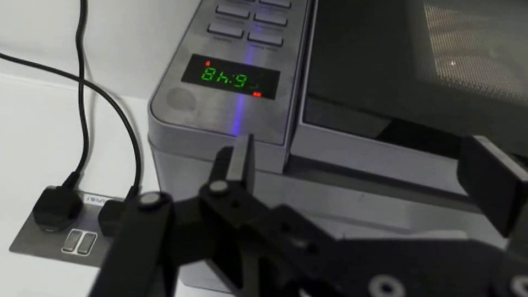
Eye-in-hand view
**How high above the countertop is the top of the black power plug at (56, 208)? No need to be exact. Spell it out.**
Twenty-one centimetres

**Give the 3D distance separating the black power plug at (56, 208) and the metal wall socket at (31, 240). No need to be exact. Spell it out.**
Five centimetres

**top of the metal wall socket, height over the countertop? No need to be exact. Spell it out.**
Twenty-four centimetres

